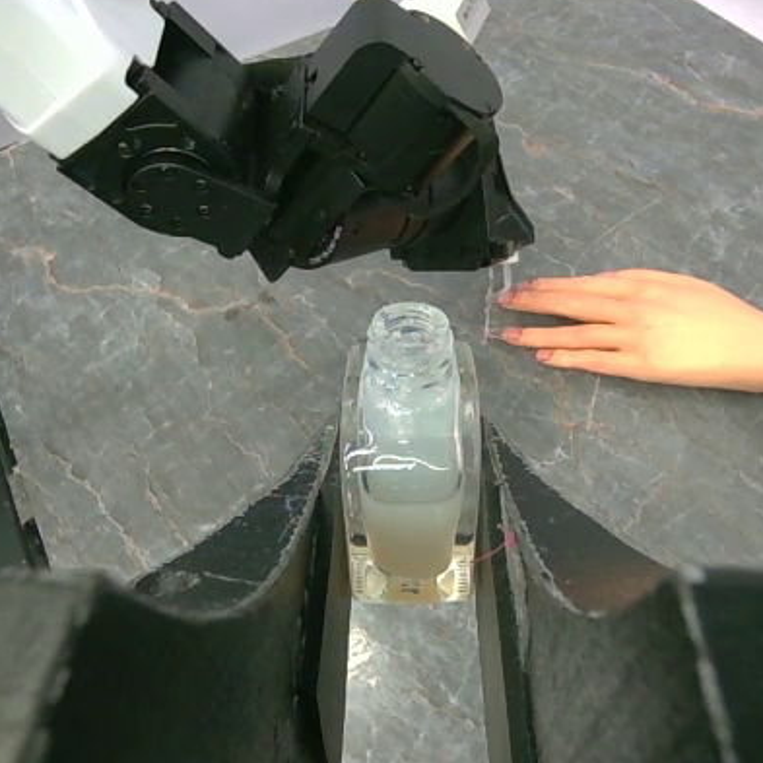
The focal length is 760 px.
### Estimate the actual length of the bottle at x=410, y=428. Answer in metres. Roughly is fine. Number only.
0.05

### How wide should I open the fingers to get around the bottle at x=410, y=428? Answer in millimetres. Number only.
21

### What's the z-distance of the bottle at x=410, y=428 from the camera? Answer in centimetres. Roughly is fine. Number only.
11

